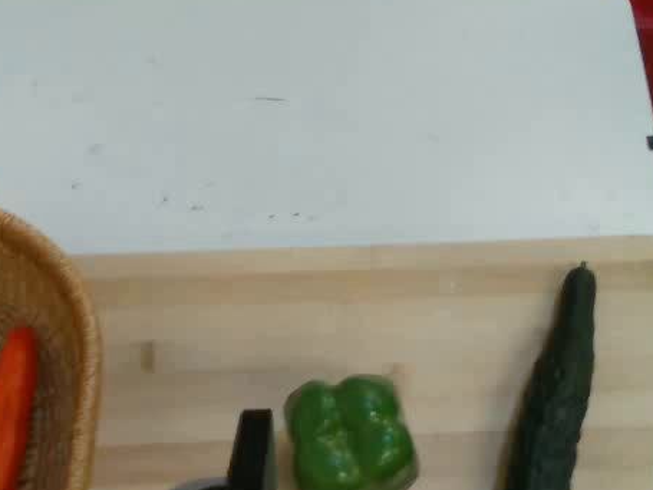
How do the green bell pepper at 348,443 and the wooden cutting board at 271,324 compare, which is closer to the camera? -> The green bell pepper
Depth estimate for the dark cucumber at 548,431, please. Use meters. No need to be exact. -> 0.48 meters
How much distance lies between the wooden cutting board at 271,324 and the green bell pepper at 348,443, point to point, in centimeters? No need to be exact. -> 14 centimeters
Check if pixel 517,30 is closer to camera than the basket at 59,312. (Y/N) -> N
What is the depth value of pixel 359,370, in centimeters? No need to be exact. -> 51 centimeters
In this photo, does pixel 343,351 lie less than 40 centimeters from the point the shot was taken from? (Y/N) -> N
